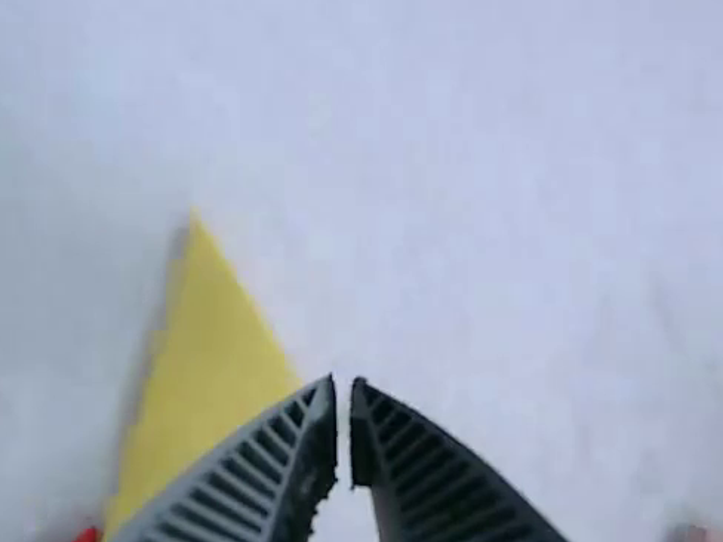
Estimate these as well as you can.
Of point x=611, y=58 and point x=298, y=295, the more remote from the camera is point x=611, y=58.
